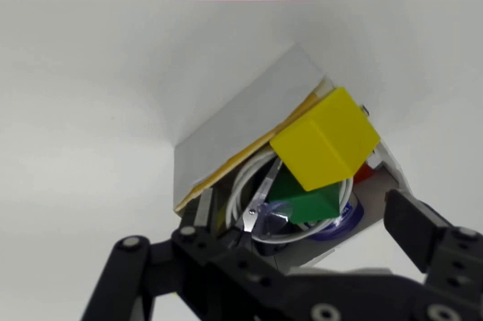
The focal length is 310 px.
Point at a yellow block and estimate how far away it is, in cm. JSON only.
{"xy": [325, 139], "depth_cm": 20.1}
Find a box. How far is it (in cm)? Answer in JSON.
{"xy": [243, 124], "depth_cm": 28.0}
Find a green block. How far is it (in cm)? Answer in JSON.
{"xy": [309, 203], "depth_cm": 27.6}
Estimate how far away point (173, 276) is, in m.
0.111
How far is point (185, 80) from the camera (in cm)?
31.1
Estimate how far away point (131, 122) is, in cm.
32.9
